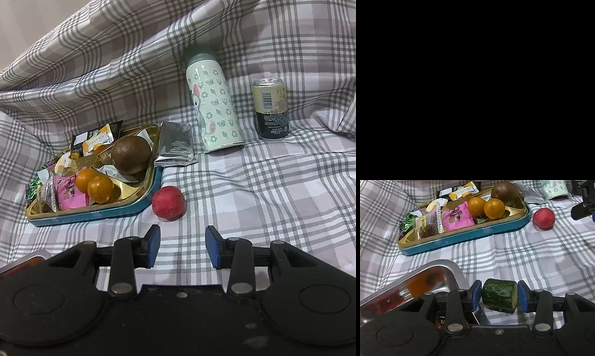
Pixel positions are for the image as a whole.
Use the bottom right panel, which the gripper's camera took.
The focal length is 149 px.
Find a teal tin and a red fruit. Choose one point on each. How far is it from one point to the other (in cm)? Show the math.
Teal tin: pixel (466, 237), depth ≈ 27.1 cm
Red fruit: pixel (544, 218), depth ≈ 25.4 cm
Gap across the image ≈ 14.4 cm
Depth gap = 27.1 - 25.4 = 1.7 cm
Distance = √(gap across the image² + depth gap²) = √(14.4² + 1.7²) = 14.5 cm
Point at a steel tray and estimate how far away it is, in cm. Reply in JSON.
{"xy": [450, 271], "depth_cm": 18.9}
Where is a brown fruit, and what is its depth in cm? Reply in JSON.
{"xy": [505, 193], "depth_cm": 29.1}
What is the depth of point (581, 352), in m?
0.040
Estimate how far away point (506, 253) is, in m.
0.236
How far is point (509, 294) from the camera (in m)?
0.136
